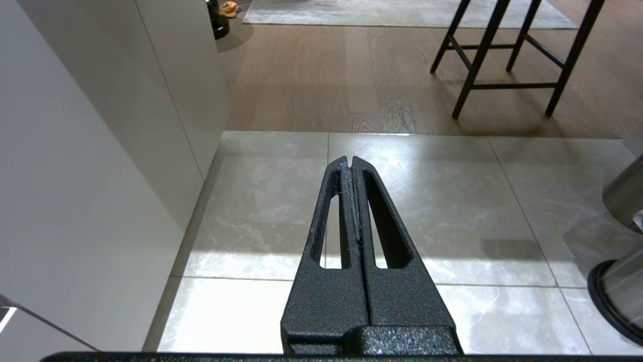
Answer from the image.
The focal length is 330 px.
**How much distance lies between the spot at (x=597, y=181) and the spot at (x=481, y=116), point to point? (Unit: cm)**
48.3

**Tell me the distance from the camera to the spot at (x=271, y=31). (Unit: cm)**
209.0

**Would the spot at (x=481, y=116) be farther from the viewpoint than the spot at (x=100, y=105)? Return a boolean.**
true

